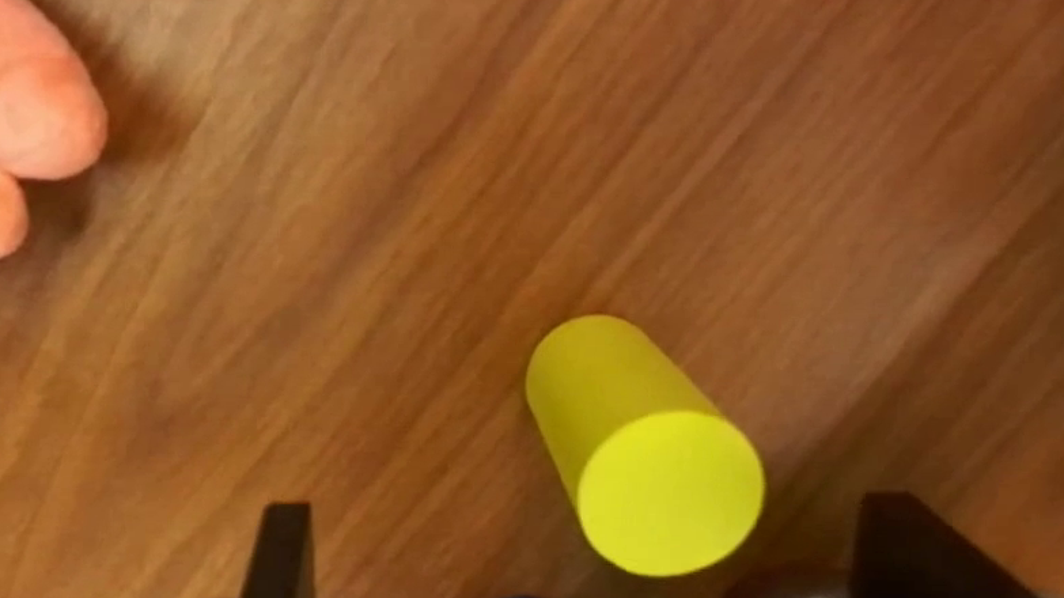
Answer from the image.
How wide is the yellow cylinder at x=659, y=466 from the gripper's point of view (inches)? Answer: 1
